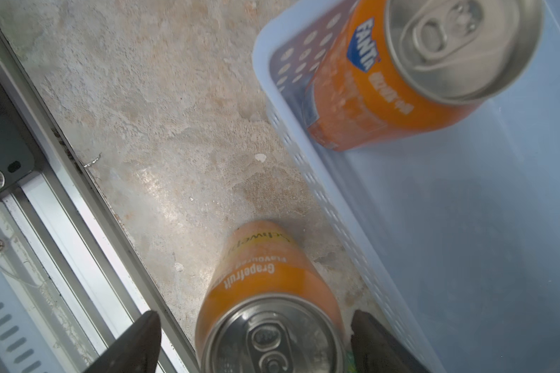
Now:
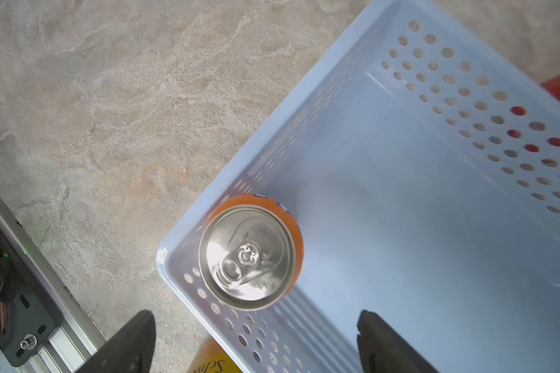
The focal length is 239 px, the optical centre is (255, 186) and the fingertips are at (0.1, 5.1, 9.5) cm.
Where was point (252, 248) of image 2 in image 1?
[471, 14]
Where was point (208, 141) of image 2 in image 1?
out of view
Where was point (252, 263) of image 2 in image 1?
[468, 34]
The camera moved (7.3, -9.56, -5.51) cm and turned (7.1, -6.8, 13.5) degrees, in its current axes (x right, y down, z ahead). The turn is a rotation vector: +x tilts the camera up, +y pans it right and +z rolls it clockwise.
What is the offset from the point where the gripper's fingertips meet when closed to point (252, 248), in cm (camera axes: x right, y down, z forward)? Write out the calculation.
Same point in image 1: (471, 14)
Lens distortion: small
With the camera's turn undone = (471, 14) rotated by (-7.1, 6.8, -13.5) degrees = (458, -8)
Parallax in y = -8 - 248 = -256 px
Pixels from centre = -8 - 186 = -194 px
Depth = (focal length * move down - pixels from centre * move ahead) / parallax = (239 * (-9.56) - (-194) * (-5.51)) / (-256) = (-2284.84 - 1068.94) / (-256) = -3353.78 / (-256) = 13.1 cm
Right of the camera: about -0.1 cm
Down from the camera: about 3.2 cm
From the fingertips = (right, down, depth) - fingertips = (-0.1, 3.2, 13.1) - (0.1, 5.1, 9.5) = (-0.2, -1.9, 3.6) cm
Would closing now pinch that exact spot? no
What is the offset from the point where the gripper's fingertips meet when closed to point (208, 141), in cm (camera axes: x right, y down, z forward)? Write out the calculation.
Same point in image 1: out of view, so can't triangulate
Depth by eye: about 26.5 cm
Right of the camera: about -5.2 cm
Down from the camera: about -4.6 cm
From the fingertips = (right, down, depth) - fingertips = (-5.2, -4.6, 26.5) - (0.1, 5.1, 9.5) = (-5.3, -9.7, 17.0) cm
Would closing now pinch that exact spot? no
